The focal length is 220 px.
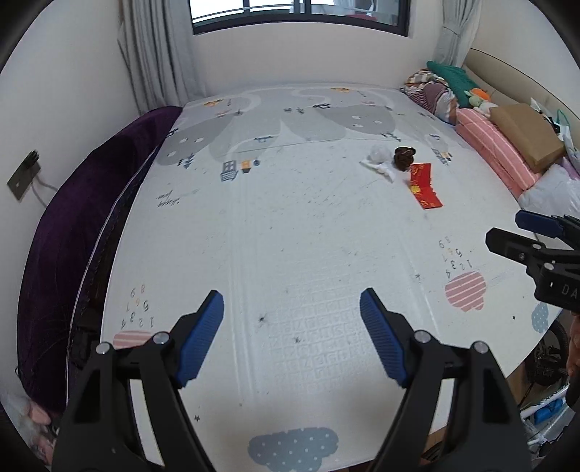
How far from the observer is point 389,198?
59.4 centimetres

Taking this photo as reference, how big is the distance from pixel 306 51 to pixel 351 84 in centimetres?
39.9

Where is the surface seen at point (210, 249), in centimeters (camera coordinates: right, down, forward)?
(-19.1, 3.4, 50.7)

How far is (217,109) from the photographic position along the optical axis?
3.395 feet

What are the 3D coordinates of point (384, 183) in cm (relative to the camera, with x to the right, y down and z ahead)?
(28.9, -16.1, 63.2)

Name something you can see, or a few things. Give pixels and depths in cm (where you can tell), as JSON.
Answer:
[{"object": "red envelope", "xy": [425, 185], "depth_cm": 61.7}, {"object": "purple blanket", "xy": [79, 225]}, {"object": "window", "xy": [300, 14]}, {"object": "white patterned bed mat", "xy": [290, 236], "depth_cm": 52.7}, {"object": "brown paper bag", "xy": [525, 136]}]

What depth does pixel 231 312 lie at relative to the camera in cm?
41.9

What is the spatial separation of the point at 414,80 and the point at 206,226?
64.55 inches

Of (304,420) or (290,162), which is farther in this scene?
(290,162)

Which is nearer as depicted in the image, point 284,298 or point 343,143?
point 284,298

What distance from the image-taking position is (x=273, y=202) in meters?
0.59

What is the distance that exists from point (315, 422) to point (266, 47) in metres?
1.73

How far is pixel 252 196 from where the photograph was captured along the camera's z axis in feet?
1.98

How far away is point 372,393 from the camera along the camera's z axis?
1.034 ft

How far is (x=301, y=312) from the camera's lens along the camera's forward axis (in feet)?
1.38

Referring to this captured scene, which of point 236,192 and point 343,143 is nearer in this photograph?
point 236,192

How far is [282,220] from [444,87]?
1379 millimetres

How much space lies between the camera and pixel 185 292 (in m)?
0.44
